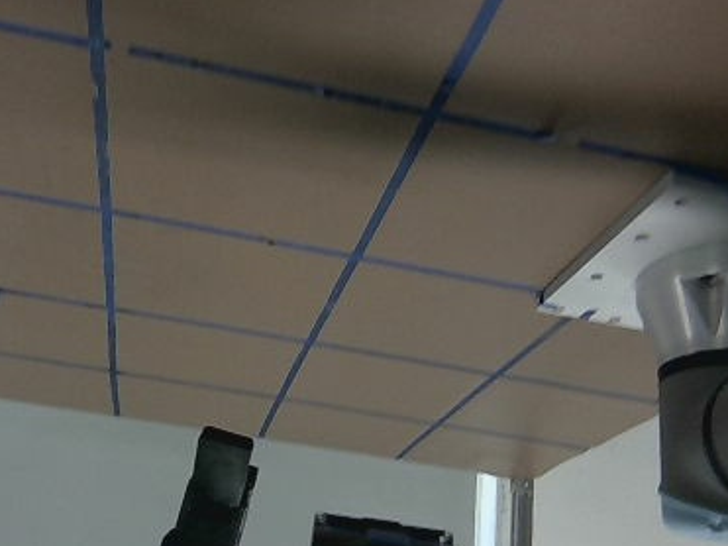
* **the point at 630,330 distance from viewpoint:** 98.9 cm
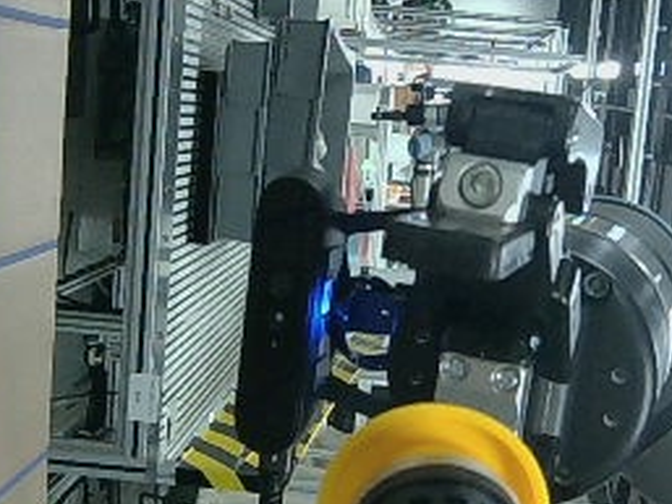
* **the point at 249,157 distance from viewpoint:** 214.1 cm
